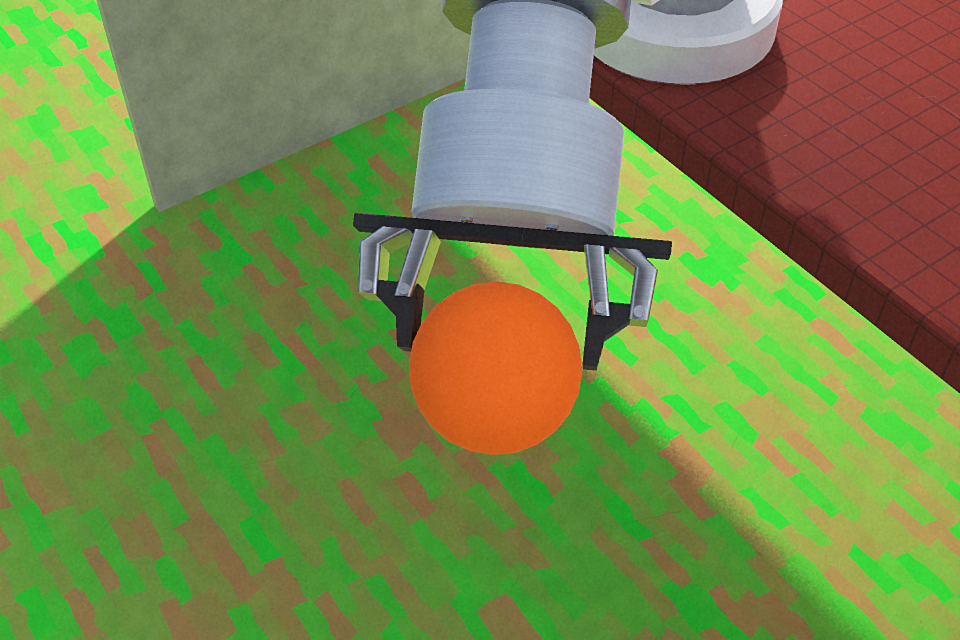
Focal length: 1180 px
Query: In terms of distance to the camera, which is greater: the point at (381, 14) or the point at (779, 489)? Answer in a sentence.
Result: Of the point at (381, 14) and the point at (779, 489), the more remote from the camera is the point at (381, 14).
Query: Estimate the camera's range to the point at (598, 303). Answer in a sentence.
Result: The picture puts the point at (598, 303) at a depth of 46 cm.
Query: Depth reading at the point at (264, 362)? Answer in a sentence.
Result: Looking through the camera, the point at (264, 362) is about 179 cm away.
